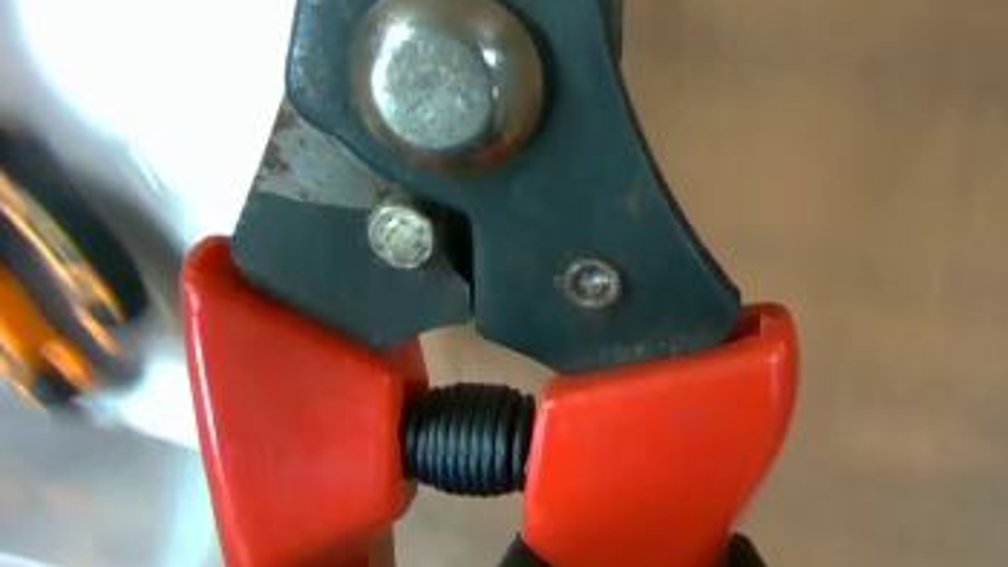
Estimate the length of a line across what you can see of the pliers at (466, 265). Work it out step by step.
True size ≈ 4.3 cm
Edge pixels: (187, 324), (683, 220)
Size in the image = √((683 - 187)² + (324 - 220)²) = 507 px
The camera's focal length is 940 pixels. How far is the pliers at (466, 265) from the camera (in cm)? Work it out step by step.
Distance = focal length · true size / size in the image = 940 · 4.3 / 507 = 8.0 cm
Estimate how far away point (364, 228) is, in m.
0.076
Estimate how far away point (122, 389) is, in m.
0.297
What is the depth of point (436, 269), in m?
0.077
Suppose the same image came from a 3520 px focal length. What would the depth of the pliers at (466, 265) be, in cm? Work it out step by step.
Distance = focal length · true size / size in the image = 3520 · 4.3 / 507 = 29.9 cm
